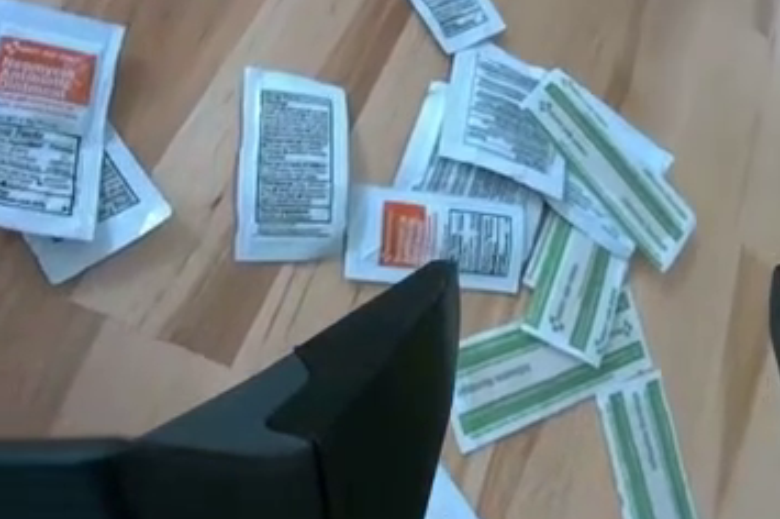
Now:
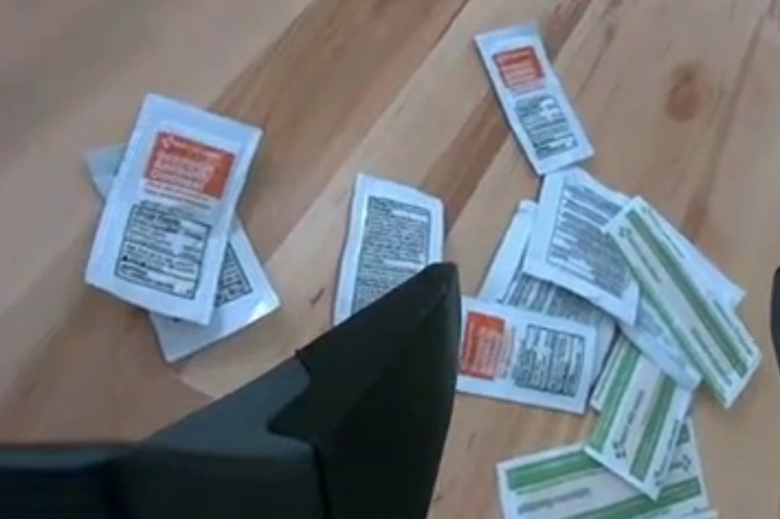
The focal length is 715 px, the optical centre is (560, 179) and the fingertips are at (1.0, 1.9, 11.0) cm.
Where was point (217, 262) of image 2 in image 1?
[95, 175]
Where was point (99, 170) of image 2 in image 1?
out of view
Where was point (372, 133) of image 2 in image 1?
[256, 21]
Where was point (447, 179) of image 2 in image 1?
[347, 65]
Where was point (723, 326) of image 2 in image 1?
[655, 193]
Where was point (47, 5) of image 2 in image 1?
out of view
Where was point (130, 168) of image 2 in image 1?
out of view
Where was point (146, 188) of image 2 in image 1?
out of view
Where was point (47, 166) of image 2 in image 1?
out of view
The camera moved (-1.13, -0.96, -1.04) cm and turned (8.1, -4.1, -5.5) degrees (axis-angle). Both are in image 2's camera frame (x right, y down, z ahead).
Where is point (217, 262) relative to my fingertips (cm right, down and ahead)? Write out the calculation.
Same point in image 1: (95, 175)
Lens distortion: small
With the camera's turn undone = (95, 175) rotated by (-8.1, 4.1, 5.5) degrees = (160, 234)
Shift in x = 160 - 217 = -57 px
Pixels from centre = 160 - 560 = -400 px
Depth = (focal length × move right - pixels from centre × move ahead) / shift = (715 × (-1.13) - (-400) × (-1.04)) / (-57) = (-807.95 - 416) / (-57) = -1223.95 / (-57) = 21.5 cm
Right of the camera = (x - centre x) × depth / focal length = (217 - 560) × 21.5 / 715 = -10.3 cm
Down from the camera = (y - centre y) × depth / focal length = (262 - 179) × 21.5 / 715 = 2.5 cm
From the fingertips = (right, down, depth) - fingertips = (-10.3, 2.5, 21.5) - (1.0, 1.9, 11.0) = (-11.3, 0.6, 10.5) cm
Would closing now pinch that exact spot? no
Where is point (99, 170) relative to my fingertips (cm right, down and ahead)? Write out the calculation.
Same point in image 1: out of view, so can't triangulate
Estimated depth ≈ 20.0 cm
Right of the camera ≈ -13.1 cm
Down from the camera ≈ -0.3 cm
From the fingertips = (right, down, depth) - fingertips = (-13.1, -0.3, 20.0) - (1.0, 1.9, 11.0) = (-14.1, -2.2, 9.0) cm
Would closing now pinch that exact spot? no
